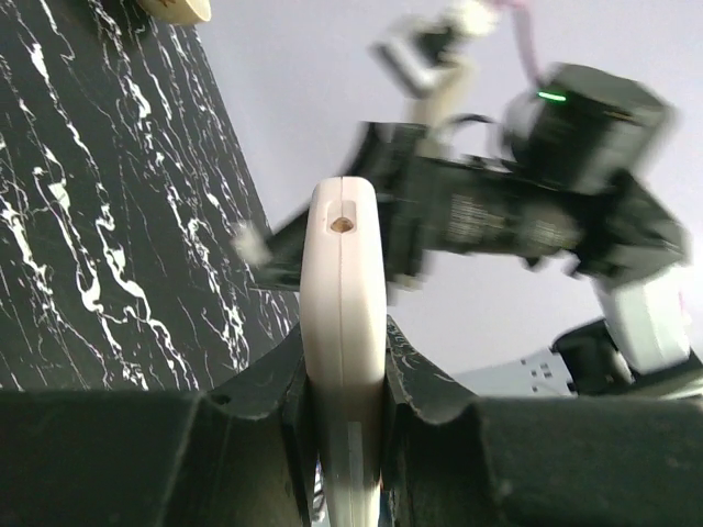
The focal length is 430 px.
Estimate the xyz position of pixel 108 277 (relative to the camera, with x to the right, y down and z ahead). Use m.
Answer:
(-0.185, 0.007, 0.321)

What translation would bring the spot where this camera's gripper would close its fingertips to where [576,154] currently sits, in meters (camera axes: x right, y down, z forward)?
(0.126, -0.083, 0.088)

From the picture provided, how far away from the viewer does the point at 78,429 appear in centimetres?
3.3

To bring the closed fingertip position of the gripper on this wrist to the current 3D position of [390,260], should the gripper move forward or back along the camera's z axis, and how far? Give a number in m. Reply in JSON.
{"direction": "forward", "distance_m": 0.095}

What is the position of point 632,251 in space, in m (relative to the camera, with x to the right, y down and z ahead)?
(0.182, -0.010, 0.276)

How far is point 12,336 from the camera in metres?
0.235

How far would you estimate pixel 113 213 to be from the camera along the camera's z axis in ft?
1.140

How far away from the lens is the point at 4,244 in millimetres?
247

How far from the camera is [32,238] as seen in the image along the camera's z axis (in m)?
0.266

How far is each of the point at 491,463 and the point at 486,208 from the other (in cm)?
24.5

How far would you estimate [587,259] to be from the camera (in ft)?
0.943

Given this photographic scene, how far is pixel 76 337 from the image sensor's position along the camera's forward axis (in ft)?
0.904

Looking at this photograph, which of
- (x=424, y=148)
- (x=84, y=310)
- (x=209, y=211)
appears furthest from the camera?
(x=209, y=211)

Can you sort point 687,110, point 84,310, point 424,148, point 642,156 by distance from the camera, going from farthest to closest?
point 687,110
point 84,310
point 642,156
point 424,148

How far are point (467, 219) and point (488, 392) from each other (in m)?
0.292

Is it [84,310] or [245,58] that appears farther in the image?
[245,58]

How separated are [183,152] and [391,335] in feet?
1.521

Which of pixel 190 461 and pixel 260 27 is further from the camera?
pixel 260 27

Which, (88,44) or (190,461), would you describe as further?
(88,44)

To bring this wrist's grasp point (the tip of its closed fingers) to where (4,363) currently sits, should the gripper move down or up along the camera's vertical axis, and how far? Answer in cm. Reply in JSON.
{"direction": "down", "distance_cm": 3.2}

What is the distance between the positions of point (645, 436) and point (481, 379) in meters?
0.496

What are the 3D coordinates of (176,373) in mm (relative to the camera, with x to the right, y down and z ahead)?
(-151, 91, 365)

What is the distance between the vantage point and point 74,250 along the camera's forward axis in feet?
0.969

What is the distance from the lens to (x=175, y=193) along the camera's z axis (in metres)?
0.453

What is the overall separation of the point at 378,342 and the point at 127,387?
0.287 meters

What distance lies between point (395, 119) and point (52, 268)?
0.593 m

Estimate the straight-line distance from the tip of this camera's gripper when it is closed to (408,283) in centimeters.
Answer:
11.5
